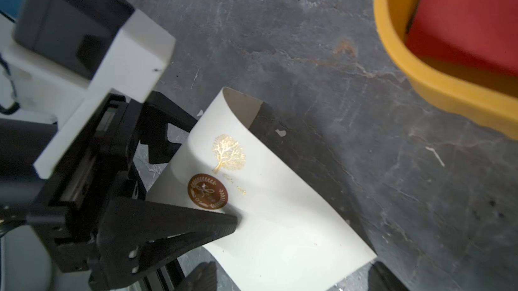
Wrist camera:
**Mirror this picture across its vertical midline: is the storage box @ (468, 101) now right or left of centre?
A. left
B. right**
A

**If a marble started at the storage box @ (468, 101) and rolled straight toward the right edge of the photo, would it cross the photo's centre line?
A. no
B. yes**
A

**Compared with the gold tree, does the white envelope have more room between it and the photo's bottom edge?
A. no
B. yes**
A

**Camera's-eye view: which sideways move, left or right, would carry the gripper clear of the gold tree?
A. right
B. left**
A

